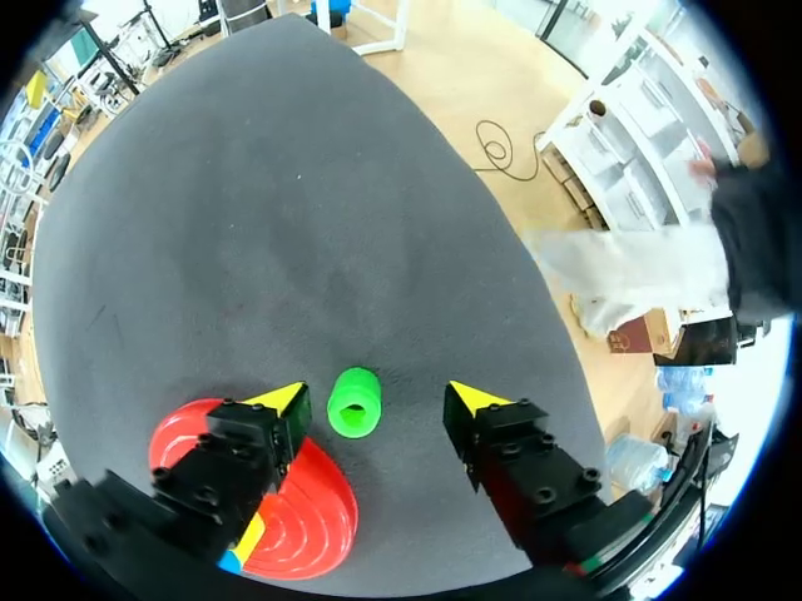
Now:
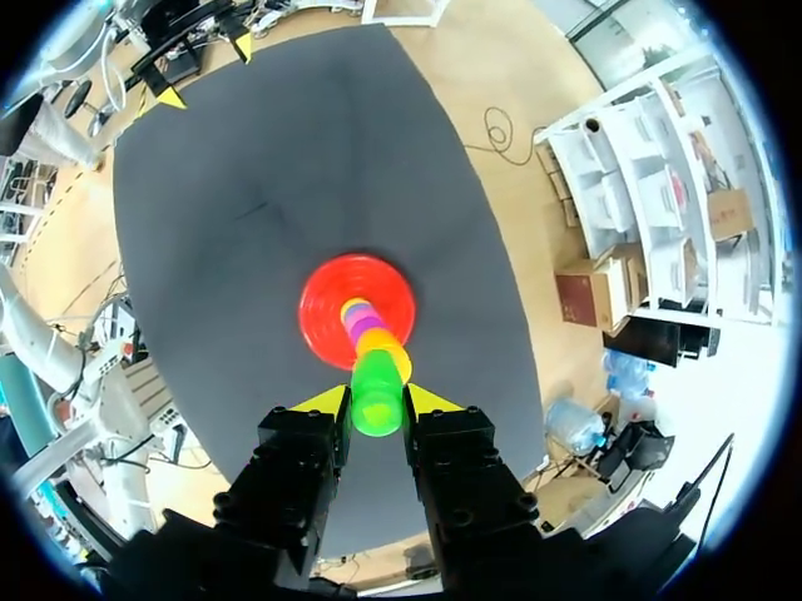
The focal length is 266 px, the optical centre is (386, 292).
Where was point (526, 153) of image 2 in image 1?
[532, 165]
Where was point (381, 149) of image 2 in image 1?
[252, 165]
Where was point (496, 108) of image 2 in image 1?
[487, 121]
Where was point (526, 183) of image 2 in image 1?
[542, 199]
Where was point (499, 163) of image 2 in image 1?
[507, 182]
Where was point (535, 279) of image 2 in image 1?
[574, 315]
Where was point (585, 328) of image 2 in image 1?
[637, 356]
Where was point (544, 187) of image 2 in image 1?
[561, 199]
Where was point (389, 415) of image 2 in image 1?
moved
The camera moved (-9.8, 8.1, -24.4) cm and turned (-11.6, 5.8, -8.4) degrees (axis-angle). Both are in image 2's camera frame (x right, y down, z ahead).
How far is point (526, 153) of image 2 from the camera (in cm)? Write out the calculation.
Same point in image 1: (532, 165)
Lens distortion: too large to triangulate
Depth by eye: about 120.6 cm
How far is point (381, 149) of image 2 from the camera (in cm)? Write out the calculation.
Same point in image 1: (252, 165)
Lens distortion: too large to triangulate
Depth by eye: about 38.5 cm
